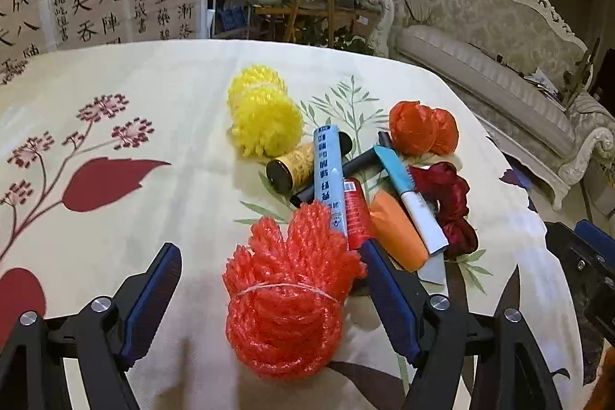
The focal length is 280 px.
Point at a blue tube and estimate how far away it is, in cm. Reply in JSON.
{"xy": [329, 177], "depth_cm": 16.4}
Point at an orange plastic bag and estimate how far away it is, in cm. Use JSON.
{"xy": [422, 127], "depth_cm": 20.4}
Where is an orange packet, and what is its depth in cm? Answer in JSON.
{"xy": [398, 233], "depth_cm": 15.3}
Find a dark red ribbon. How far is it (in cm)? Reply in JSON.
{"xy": [450, 205], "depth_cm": 15.4}
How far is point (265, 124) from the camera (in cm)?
18.9
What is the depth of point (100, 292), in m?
0.126
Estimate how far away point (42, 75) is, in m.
0.303
